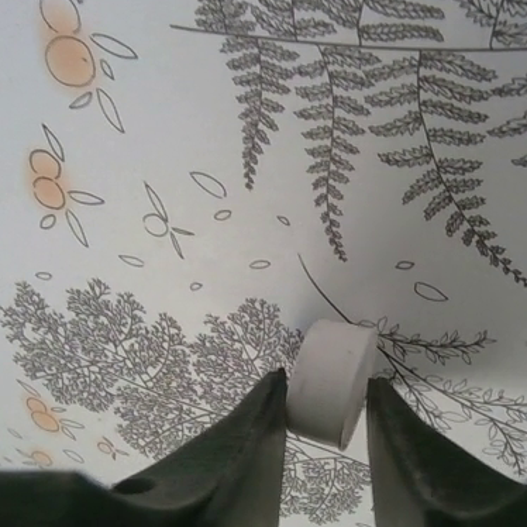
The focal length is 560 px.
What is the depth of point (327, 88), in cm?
11.5
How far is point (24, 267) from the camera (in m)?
0.17
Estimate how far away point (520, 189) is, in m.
0.12
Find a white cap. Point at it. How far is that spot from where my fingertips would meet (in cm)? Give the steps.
Where the fingertips would meet: pixel (325, 386), depth: about 14.9 cm
White cap: pixel (333, 382), depth: about 13.3 cm
Ahead = object depth - fingertip depth = 13.3 - 14.9 = -1.6 cm
Right of the fingertips: about 0.2 cm
Down from the fingertips: about -0.3 cm
Distance = sqrt(ahead^2 + right^2 + down^2) = sqrt((-1.6)^2 + 0.2^2 + (-0.3)^2) = 1.6 cm
